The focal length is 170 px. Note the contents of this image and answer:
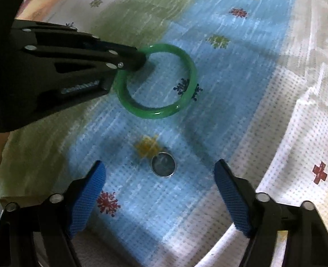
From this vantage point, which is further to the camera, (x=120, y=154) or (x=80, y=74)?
(x=120, y=154)

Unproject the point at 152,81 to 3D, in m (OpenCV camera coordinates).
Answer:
(-0.010, -0.045, 0.147)

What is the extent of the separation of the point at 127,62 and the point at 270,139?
0.130m

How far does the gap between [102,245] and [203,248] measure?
85mm

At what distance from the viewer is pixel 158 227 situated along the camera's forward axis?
12.1 centimetres

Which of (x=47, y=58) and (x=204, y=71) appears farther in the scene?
(x=204, y=71)

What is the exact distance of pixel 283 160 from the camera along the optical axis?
4.44 inches

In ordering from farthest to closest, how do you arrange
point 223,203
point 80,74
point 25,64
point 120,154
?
point 120,154 > point 223,203 > point 80,74 > point 25,64

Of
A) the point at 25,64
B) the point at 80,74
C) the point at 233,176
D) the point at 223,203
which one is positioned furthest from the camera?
the point at 223,203

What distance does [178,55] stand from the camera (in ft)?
0.480

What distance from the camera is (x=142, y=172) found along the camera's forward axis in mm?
133

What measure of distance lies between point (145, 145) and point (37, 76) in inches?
3.83

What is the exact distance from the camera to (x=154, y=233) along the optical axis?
121 millimetres

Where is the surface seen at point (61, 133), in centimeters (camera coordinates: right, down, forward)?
(-9.8, 0.2, 14.6)

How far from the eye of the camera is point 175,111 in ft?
0.448

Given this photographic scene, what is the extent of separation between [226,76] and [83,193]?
0.136m

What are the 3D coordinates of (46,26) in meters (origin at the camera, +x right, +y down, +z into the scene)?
(-0.088, -0.078, 0.089)

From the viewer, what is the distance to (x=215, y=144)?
0.127 metres

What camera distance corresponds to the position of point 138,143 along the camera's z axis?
138 millimetres

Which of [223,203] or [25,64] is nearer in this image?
[25,64]

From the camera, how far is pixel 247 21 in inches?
5.60

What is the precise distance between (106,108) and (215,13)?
153 mm

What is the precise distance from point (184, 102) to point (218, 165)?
0.056 metres
